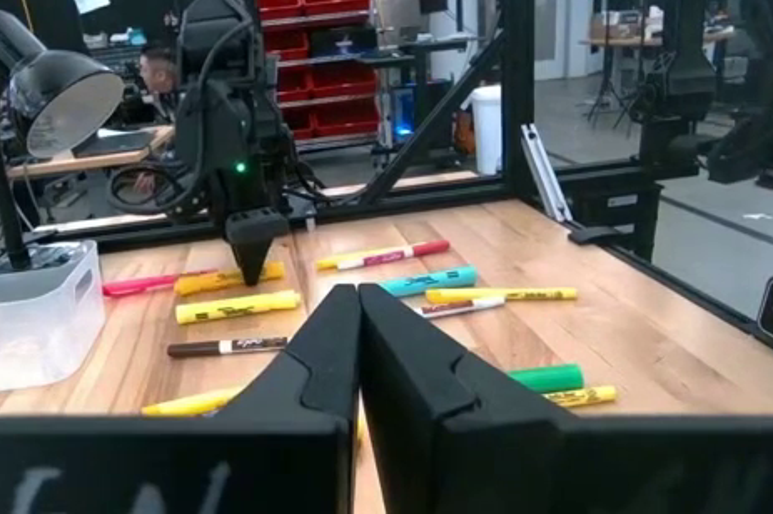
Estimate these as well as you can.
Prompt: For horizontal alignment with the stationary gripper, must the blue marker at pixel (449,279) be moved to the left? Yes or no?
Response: yes

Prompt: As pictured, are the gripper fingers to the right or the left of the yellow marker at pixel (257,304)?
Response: right

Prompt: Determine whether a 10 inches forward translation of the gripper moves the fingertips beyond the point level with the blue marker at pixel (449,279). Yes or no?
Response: no

